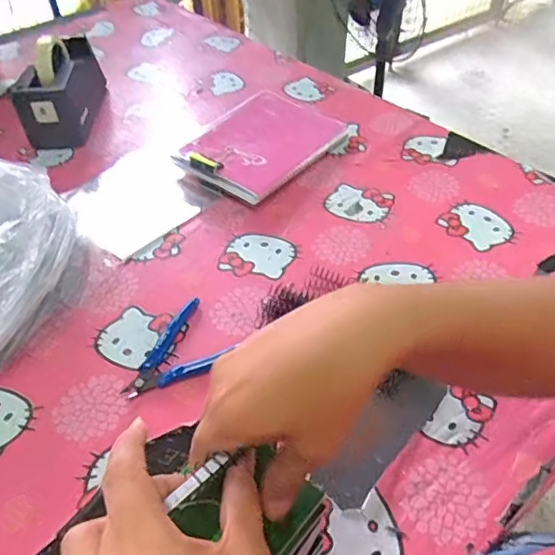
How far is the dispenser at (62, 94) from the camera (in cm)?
78.8
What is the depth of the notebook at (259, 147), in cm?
72.7
